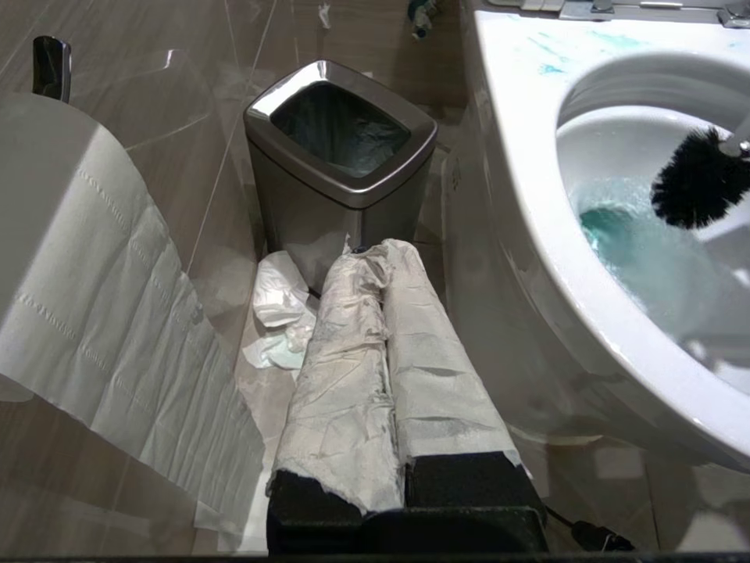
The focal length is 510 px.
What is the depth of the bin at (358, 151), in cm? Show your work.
Physical span ≈ 27.3 cm
Edge pixels: (261, 209), (424, 113)
Apparent span = √((424 − 261)² + (209 − 113)²) = 189 px
Depth = focal length × physical span ÷ apparent span = 510 × 27.3 ÷ 189 = 73.7 cm
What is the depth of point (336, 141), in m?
0.777
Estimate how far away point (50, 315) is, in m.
0.175
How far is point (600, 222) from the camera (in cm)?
66.5
